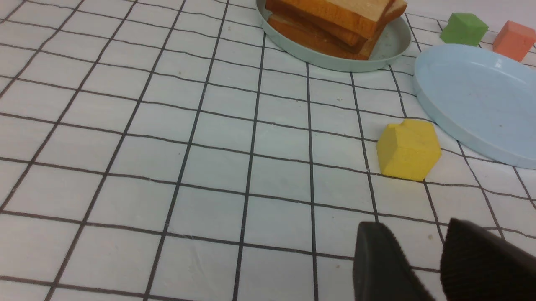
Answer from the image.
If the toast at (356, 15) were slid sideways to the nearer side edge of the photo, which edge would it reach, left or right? right
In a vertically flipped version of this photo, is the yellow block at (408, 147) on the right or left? right
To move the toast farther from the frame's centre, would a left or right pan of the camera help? left
